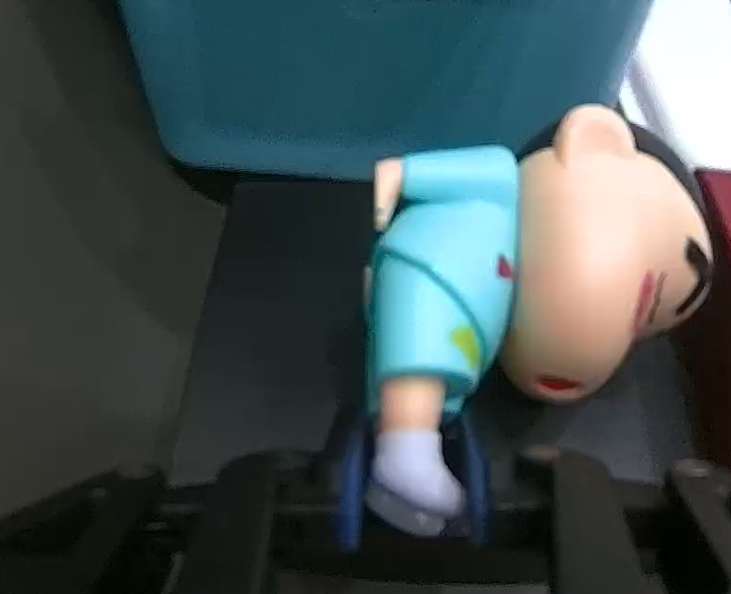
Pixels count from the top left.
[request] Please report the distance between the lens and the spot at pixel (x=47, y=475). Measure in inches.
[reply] Maybe 6.1 in.
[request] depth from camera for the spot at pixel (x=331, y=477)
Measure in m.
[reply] Estimated at 0.107 m.
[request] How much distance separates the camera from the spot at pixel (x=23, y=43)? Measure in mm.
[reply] Estimated at 162 mm.
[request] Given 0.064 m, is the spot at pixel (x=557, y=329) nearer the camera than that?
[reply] No.
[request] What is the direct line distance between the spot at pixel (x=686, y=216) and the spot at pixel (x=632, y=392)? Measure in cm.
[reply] Estimated: 6.6 cm.
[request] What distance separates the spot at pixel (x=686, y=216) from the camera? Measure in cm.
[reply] Roughly 14.1 cm.
